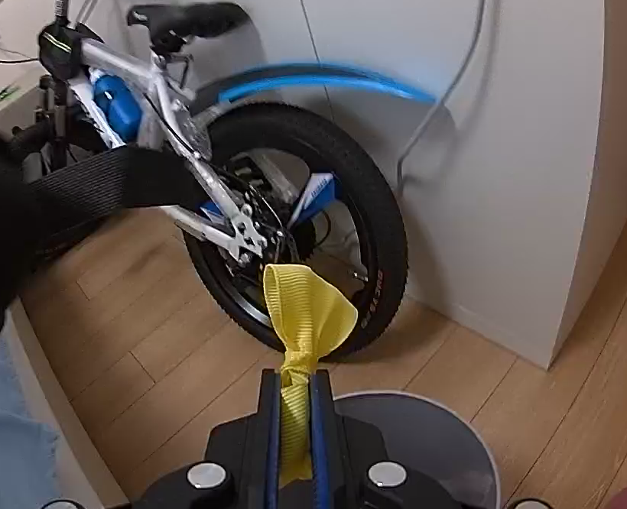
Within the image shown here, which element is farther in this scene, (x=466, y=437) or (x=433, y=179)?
(x=433, y=179)

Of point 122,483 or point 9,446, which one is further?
point 122,483

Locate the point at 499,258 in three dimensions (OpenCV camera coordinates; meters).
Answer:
(0.258, 0.005, 0.617)

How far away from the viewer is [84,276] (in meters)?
1.154

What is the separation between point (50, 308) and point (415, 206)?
958 mm

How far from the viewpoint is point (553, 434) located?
594 mm

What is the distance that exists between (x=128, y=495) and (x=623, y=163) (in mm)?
933

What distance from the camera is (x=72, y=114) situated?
98.9cm

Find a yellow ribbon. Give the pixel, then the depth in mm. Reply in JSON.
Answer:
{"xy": [303, 319], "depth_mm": 127}

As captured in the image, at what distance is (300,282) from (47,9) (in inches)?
65.00

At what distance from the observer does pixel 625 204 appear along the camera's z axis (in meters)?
0.709

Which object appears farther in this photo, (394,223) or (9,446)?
(394,223)

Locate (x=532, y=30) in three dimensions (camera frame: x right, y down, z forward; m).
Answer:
(0.208, -0.211, 0.373)

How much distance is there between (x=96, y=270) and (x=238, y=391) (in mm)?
608

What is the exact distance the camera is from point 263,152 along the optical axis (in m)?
0.763

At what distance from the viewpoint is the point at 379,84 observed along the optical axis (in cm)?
51.6

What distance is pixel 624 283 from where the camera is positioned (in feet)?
2.417

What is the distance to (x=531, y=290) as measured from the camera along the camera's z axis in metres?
0.606
